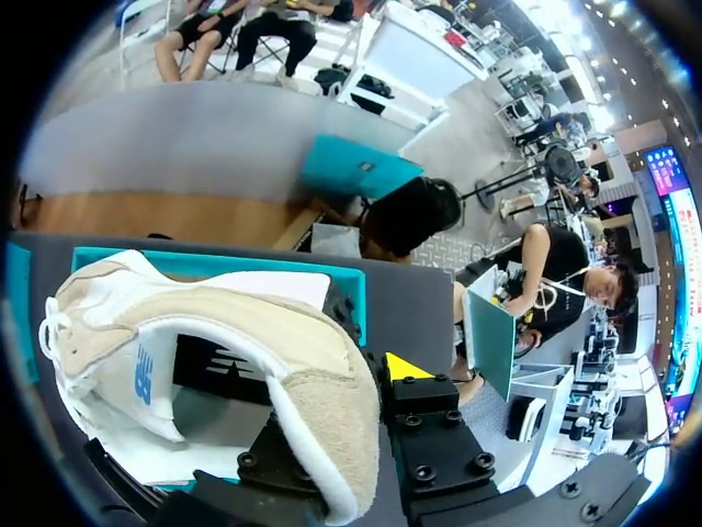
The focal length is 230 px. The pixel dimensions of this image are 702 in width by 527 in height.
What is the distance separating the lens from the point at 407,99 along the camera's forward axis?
2.373 ft

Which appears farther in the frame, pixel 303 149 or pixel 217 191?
pixel 217 191

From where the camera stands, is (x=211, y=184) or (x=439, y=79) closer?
(x=439, y=79)

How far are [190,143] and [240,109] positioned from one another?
263 millimetres

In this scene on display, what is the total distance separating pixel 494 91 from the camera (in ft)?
10.39

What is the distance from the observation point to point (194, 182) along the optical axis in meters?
0.77

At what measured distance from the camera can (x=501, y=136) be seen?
110.77 inches

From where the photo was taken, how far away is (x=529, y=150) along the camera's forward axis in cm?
341.9

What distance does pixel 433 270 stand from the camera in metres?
0.51

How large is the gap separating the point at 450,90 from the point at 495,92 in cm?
456.1

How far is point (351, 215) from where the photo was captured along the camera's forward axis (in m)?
1.28

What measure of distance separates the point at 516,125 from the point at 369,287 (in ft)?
16.35

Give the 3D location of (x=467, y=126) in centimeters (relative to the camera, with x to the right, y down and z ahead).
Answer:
(124.5, -176.8, 225.8)

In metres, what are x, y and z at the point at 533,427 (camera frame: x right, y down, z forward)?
(1.926, 1.823, 1.661)

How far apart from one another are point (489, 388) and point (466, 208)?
1.71 m

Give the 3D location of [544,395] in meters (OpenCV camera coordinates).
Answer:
(1.130, 0.801, 0.976)

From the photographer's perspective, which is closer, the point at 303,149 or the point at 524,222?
the point at 303,149

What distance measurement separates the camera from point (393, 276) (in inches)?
17.93

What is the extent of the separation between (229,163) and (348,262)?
2.270 ft

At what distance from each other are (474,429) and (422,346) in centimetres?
199.9

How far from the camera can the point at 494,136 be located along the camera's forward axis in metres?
2.62

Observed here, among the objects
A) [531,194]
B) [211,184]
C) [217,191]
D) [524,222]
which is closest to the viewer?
[211,184]

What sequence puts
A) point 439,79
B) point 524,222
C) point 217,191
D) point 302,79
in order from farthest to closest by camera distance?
point 524,222, point 302,79, point 217,191, point 439,79
